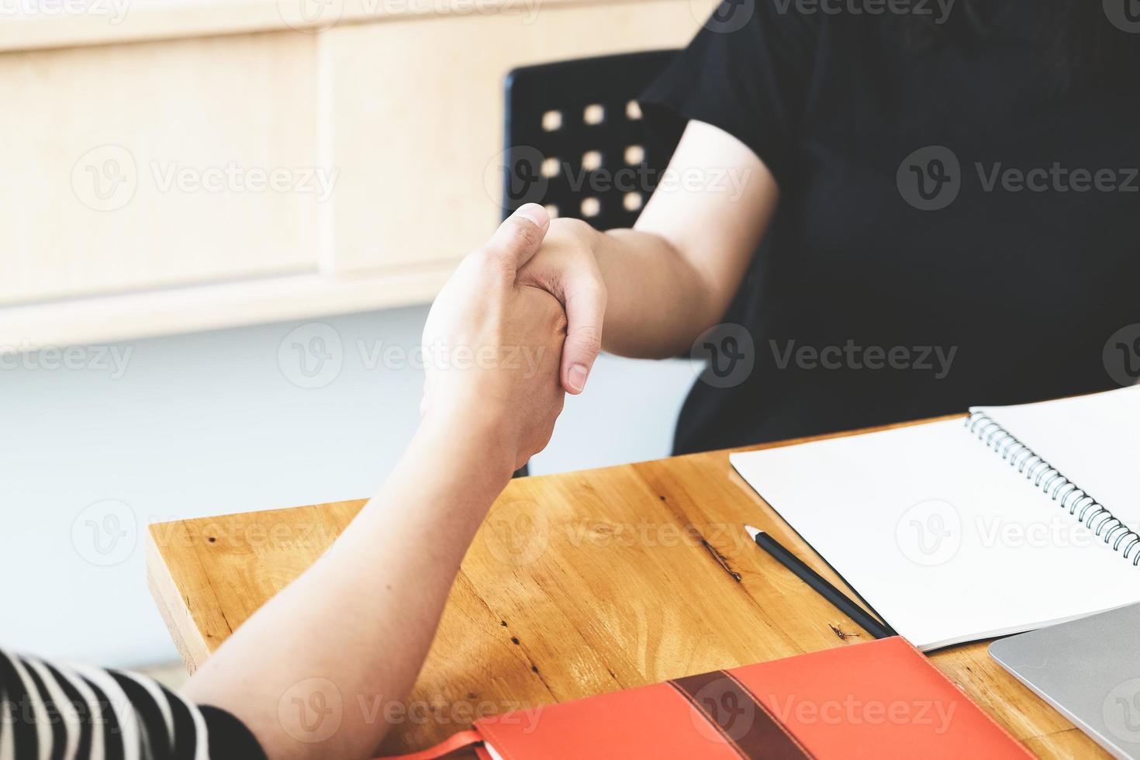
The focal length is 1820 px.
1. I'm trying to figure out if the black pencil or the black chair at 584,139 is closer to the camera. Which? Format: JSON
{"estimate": "black pencil"}
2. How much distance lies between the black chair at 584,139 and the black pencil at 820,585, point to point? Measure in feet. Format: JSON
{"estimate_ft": 2.2}
